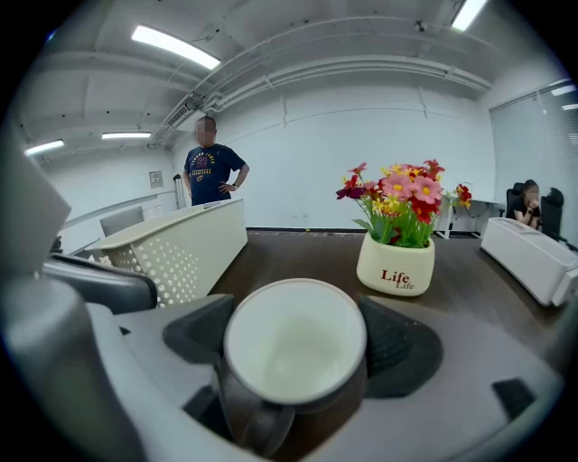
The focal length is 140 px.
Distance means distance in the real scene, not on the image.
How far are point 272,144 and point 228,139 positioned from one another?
1.204 meters

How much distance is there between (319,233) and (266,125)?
2324mm

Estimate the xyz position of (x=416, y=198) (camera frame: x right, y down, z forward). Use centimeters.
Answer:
(11.9, -3.2, 10.7)

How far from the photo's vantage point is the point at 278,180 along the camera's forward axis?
8.230 ft

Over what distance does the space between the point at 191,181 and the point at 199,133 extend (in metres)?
0.424

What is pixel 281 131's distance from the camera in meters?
2.175

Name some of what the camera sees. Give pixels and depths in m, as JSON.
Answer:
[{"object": "person", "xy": [212, 167], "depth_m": 0.999}, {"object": "mug", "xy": [294, 340], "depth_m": 0.068}]

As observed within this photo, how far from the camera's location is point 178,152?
3178 mm

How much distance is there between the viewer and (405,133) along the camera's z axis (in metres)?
1.511

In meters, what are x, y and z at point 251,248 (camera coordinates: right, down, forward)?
(-0.128, 0.053, 0.382)

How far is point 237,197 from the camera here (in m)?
2.958

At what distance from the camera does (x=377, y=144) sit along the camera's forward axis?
1.738 meters

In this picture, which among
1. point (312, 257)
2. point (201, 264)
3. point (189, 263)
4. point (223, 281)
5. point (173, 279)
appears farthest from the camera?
point (312, 257)

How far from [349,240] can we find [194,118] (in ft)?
12.583

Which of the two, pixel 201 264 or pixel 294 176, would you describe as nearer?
pixel 201 264

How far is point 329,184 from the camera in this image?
2.231m

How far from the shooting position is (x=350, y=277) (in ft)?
0.739

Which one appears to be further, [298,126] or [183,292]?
[298,126]
